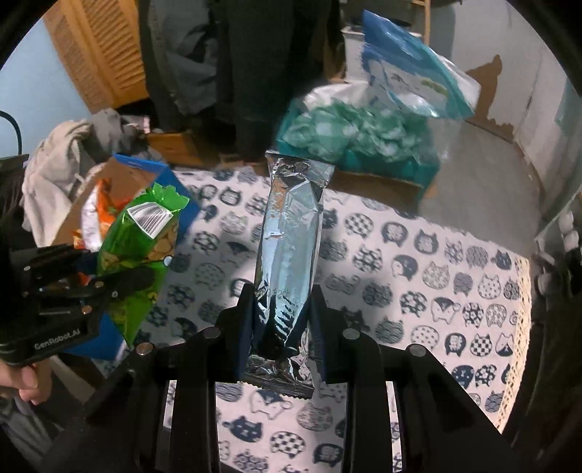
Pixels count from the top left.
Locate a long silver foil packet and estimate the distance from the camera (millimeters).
(289, 233), 119 mm

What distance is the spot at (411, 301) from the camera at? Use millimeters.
255 mm.

